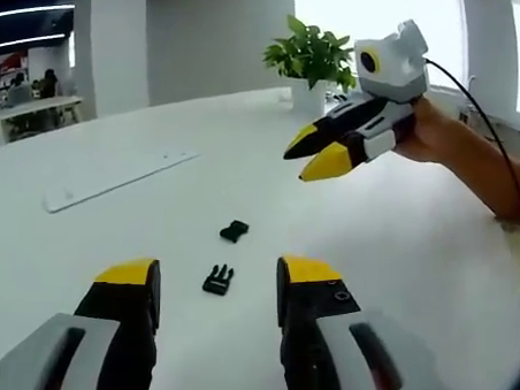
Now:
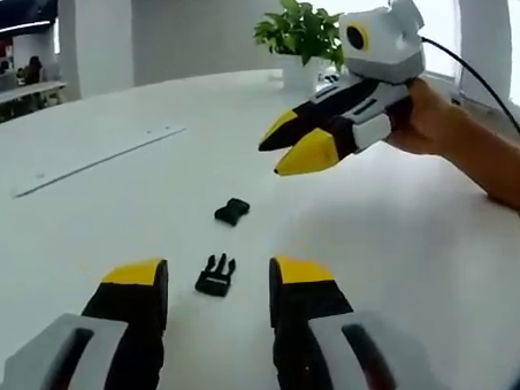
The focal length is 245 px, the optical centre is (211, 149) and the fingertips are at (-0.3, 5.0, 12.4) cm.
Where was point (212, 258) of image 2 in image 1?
[215, 267]
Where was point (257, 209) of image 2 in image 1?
[255, 229]
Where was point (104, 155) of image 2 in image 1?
[125, 178]
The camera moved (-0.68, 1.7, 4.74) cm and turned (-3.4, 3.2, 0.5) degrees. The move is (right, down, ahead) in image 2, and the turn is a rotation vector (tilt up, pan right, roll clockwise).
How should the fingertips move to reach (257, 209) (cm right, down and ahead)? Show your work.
Match in image 1: (255, 229)
Lens distortion: too large to triangulate
Depth ≈ 21.3 cm
Right of the camera ≈ 4.1 cm
Down from the camera ≈ 5.5 cm
From the fingertips = (right, down, depth) - fingertips = (4.1, 5.5, 21.3) - (-0.3, 5.0, 12.4) = (4.4, 0.5, 8.9) cm
Between the fingers? no
